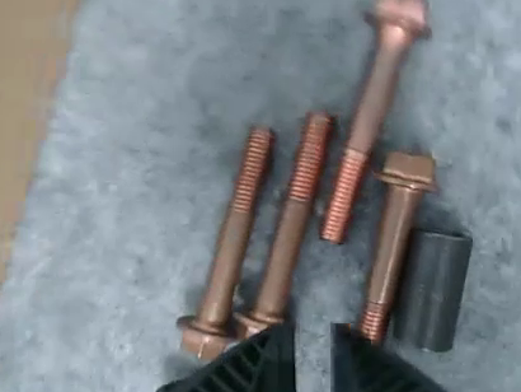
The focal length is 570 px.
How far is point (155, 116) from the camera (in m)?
0.192
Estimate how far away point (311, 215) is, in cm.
18.3
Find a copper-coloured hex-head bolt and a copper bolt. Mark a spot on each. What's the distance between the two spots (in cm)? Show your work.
Copper-coloured hex-head bolt: at (408, 175), depth: about 16.3 cm
Copper bolt: at (207, 334), depth: about 17.6 cm
Difference across the image: about 7.6 cm
Depth difference = 17.6 - 16.3 = 1.3 cm
Distance = sqrt(difference across the image^2 + depth difference^2) = sqrt(7.6^2 + 1.3^2) = 7.7 cm
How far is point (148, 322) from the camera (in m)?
0.198
